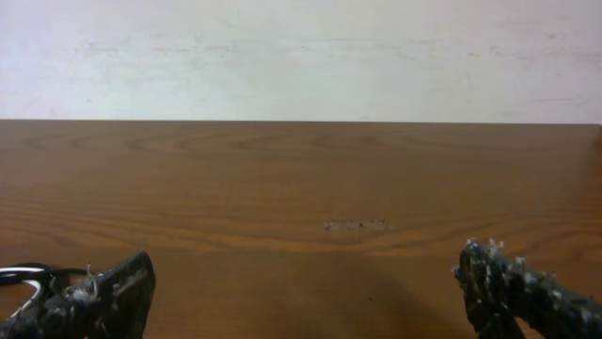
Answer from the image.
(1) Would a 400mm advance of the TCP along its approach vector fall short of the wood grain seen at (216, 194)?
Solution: No.
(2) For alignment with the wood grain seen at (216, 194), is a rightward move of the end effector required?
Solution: No.
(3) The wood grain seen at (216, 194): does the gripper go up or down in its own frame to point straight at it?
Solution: Down.
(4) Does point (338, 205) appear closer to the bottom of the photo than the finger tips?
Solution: No.
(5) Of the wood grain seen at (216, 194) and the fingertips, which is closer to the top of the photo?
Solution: The wood grain seen at (216, 194).
